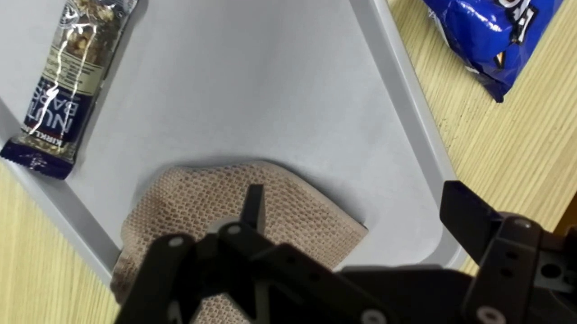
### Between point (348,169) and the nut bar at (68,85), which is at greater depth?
point (348,169)

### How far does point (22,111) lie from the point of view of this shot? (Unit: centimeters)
25.1

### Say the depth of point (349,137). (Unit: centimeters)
27.3

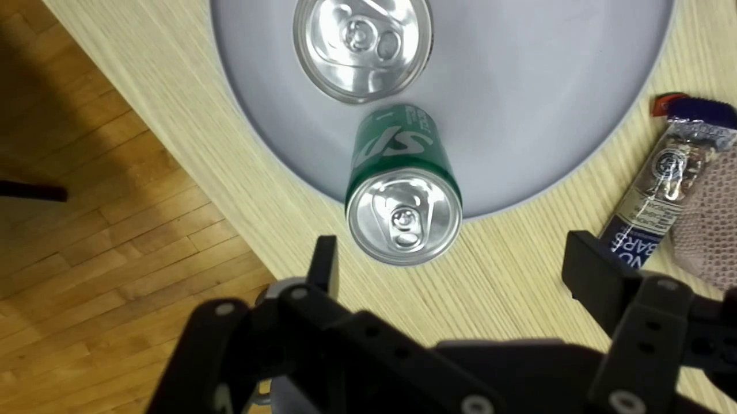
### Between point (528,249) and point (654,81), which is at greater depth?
point (528,249)

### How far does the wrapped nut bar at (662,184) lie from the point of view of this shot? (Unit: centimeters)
27.4

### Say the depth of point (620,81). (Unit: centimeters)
25.7

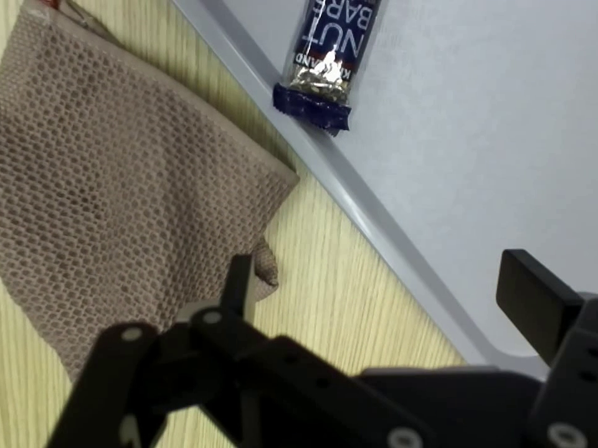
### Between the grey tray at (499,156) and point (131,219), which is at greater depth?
grey tray at (499,156)

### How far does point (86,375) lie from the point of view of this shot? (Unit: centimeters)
9.1

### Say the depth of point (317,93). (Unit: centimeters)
24.5

